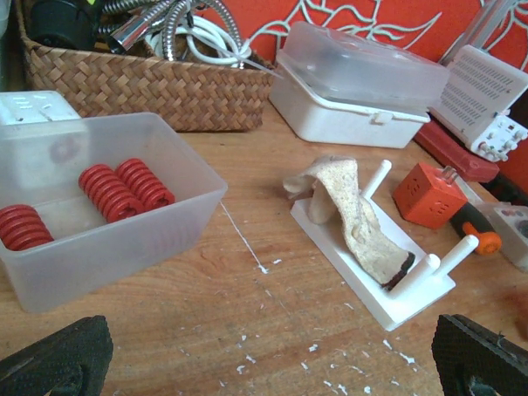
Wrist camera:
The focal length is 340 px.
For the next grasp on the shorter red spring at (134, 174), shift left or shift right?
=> Left.
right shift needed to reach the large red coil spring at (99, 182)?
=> No.
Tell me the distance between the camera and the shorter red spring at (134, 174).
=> 28.9 centimeters.
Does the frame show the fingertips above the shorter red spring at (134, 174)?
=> No.
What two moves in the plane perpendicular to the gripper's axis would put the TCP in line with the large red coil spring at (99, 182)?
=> Left 13.7 centimeters / down 2.2 centimeters.
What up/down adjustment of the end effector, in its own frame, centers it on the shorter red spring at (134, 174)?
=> Down 2.3 centimeters.
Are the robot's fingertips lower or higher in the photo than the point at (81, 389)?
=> Higher.
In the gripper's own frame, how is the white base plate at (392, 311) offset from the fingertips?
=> Right 10.6 centimeters / down 13.7 centimeters / forward 16.3 centimeters.
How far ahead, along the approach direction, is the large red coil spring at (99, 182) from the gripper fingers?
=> 17.9 centimeters.
